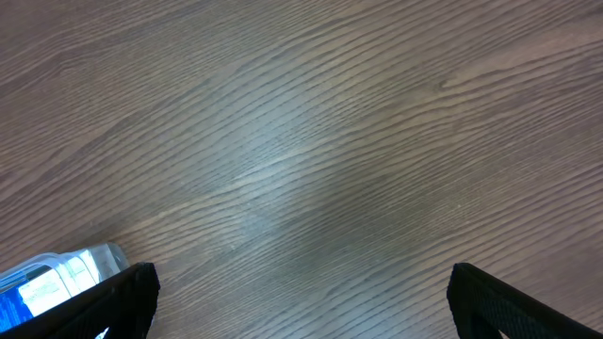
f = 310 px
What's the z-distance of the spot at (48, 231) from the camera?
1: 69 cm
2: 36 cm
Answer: 2
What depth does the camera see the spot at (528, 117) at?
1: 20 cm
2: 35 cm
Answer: 2
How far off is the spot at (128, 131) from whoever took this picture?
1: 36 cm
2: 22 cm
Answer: 1
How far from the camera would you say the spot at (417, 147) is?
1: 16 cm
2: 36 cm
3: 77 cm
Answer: 2
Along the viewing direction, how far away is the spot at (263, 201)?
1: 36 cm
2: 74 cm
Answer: 1
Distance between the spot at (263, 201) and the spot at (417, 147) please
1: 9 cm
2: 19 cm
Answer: 2
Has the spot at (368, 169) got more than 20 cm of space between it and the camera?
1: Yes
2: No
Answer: 1
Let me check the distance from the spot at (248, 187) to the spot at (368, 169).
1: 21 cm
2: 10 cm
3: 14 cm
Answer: 3
